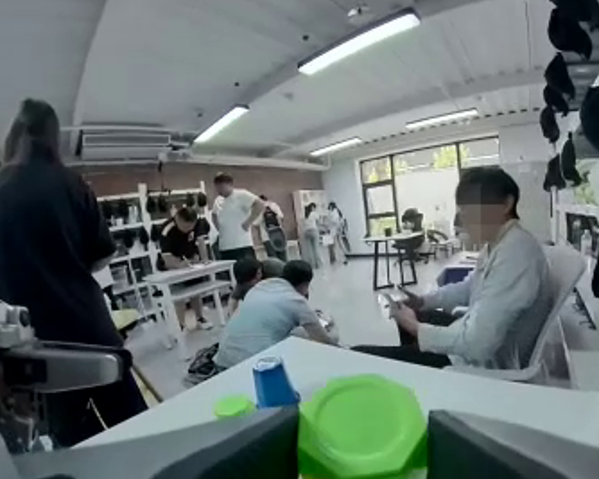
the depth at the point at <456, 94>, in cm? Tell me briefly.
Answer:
The camera is separated from the point at <456, 94> by 329 centimeters.
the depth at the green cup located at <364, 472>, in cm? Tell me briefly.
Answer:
The camera is separated from the green cup located at <364, 472> by 6 centimeters.
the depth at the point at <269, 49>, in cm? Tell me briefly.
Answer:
The camera is separated from the point at <269, 49> by 263 centimeters.
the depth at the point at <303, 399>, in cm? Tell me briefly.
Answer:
The camera is separated from the point at <303, 399> by 39 centimeters.
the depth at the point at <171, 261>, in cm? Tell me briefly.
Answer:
The camera is separated from the point at <171, 261> by 294 centimeters.
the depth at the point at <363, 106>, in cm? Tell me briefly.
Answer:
The camera is separated from the point at <363, 106> by 416 centimeters.
